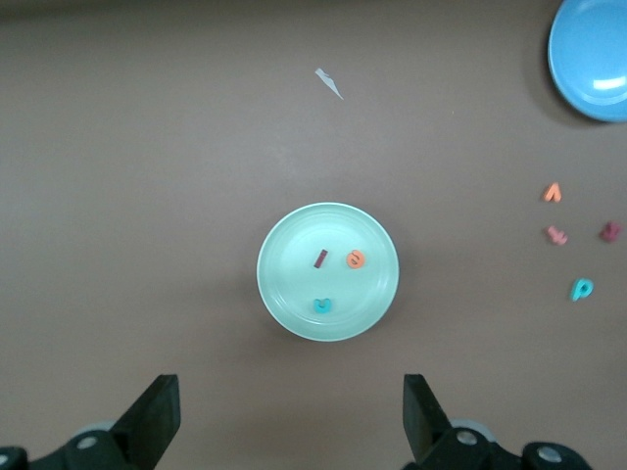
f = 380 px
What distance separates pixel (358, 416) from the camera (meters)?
0.579
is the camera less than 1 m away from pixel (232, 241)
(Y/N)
Y.
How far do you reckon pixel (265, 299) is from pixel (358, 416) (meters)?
0.236
